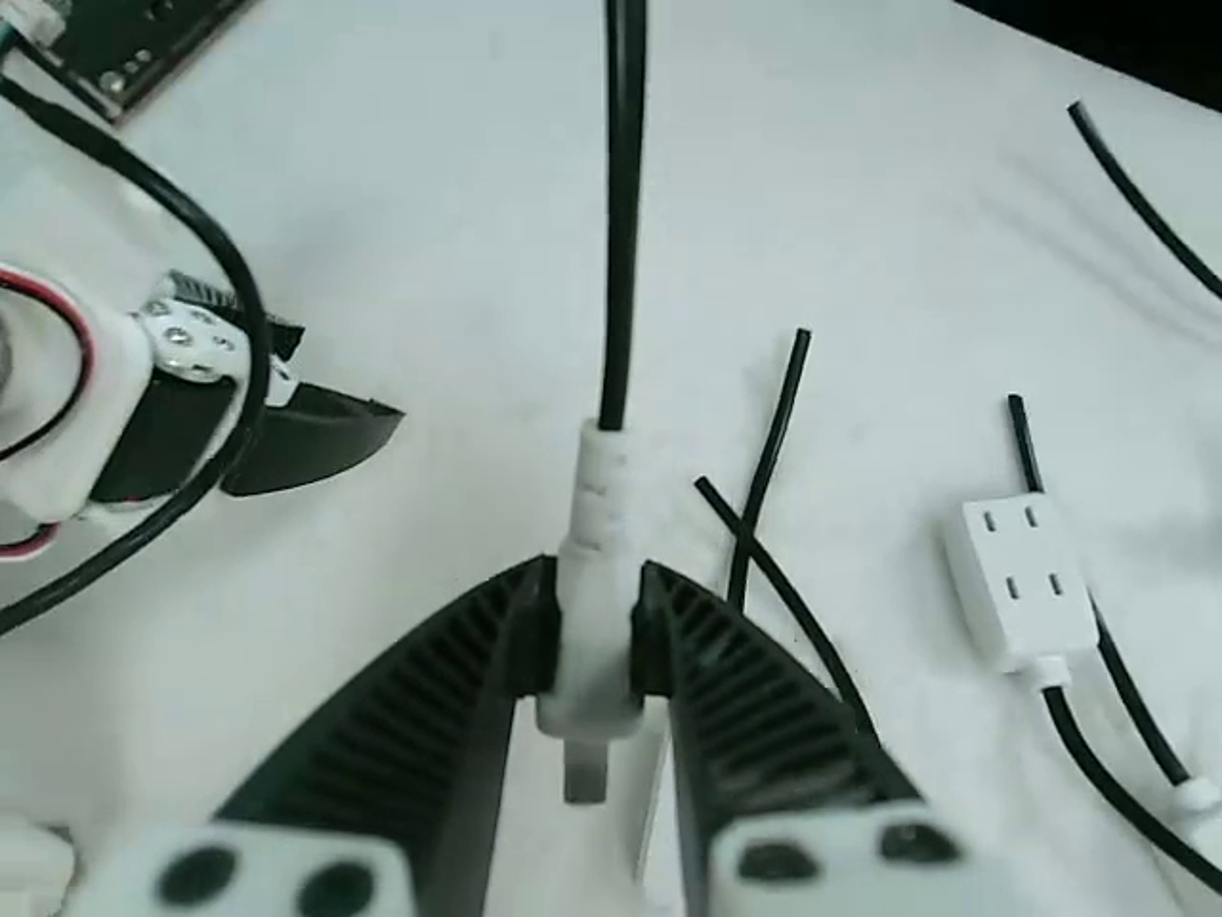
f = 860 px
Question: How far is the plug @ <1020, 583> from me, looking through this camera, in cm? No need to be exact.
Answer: about 25 cm

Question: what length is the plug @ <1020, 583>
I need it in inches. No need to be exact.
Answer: about 2 in

